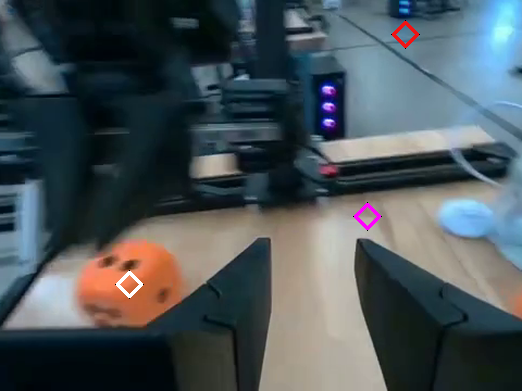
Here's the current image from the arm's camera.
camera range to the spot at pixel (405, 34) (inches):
173.6
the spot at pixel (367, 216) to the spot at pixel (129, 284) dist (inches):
12.8
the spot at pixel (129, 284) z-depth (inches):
13.8
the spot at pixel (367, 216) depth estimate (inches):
19.8
